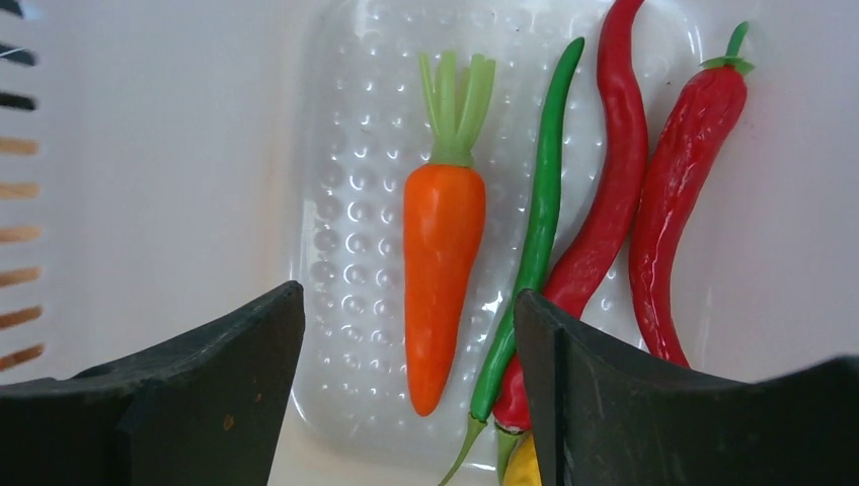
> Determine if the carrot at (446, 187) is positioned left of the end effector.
No.
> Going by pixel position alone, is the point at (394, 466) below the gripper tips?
Yes.
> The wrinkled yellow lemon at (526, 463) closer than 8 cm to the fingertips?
No.
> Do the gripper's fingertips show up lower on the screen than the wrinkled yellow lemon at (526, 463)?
No.
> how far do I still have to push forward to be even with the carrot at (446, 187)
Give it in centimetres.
6.7
